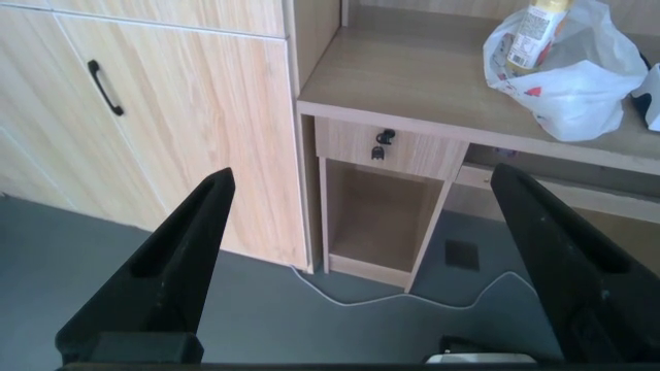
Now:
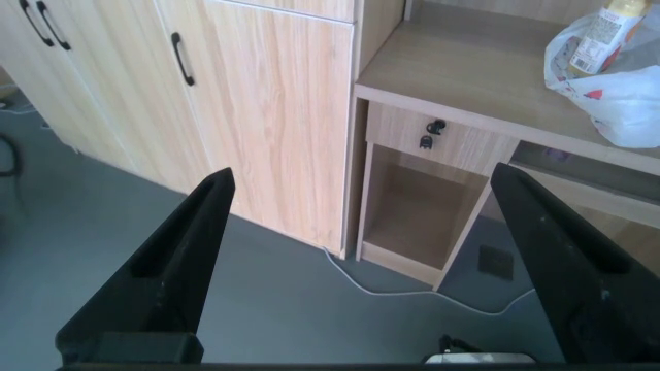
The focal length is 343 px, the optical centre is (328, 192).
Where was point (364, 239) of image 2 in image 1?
[330, 252]
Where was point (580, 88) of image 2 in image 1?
[519, 86]
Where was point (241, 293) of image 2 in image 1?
[208, 325]
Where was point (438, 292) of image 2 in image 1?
[410, 293]
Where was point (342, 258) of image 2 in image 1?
[311, 272]
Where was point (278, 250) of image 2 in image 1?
[243, 274]
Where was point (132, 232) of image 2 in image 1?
[78, 276]
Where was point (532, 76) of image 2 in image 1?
[474, 75]
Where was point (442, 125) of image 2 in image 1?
[392, 134]
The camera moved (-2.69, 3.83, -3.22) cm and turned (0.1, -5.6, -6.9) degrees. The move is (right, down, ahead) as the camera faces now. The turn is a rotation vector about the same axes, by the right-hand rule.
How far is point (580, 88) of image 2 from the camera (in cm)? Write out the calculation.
Same point in image 1: (519, 86)
Lens distortion: small
With the camera's turn undone = (519, 86) rotated by (-0.1, 5.6, 6.9) degrees = (578, 107)
Disparity in y = 107 - 88 = 19 px
Pixels from centre = 107 - 192 = -85 px
Depth = (focal length × move down - pixels from centre × move ahead) / disparity = (343 × 3.83 - (-85) × (-3.22)) / 19 = (1313.69 - 273.7) / 19 = 1039.99 / 19 = 54.7 cm
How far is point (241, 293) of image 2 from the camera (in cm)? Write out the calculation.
Same point in image 1: (208, 325)
Lens distortion: small
With the camera's turn undone = (208, 325) rotated by (-0.1, 5.6, 6.9) degrees = (230, 309)
Disparity in y = 309 - 293 = 16 px
Pixels from centre = 309 - 192 = 117 px
Depth = (focal length × move down - pixels from centre × move ahead) / disparity = (343 × 3.83 - 117 × (-3.22)) / 16 = (1313.69 - (-376.74)) / 16 = 1690.43 / 16 = 105.7 cm
